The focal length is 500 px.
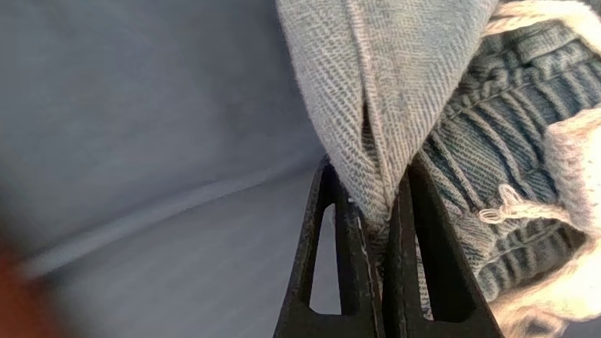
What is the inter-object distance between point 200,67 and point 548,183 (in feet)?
0.371

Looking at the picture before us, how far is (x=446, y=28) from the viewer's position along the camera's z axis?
0.115 meters

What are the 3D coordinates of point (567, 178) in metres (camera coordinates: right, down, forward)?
(0.071, 0.003, 0.130)

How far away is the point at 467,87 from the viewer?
0.144 m

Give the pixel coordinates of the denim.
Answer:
(371, 177)

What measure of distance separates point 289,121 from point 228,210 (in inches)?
1.43

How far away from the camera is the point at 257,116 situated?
17.0 centimetres

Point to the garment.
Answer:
(387, 51)

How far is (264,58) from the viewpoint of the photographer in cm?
17.0

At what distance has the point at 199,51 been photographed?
168 millimetres

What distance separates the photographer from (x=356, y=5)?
11.0 cm

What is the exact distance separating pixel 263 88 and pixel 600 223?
0.357ft

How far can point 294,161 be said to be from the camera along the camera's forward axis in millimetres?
172

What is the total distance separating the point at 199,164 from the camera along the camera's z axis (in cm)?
16.8

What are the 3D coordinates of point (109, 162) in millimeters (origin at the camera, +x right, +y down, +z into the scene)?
(-61, -2, 164)

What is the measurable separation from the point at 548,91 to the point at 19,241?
16.0cm
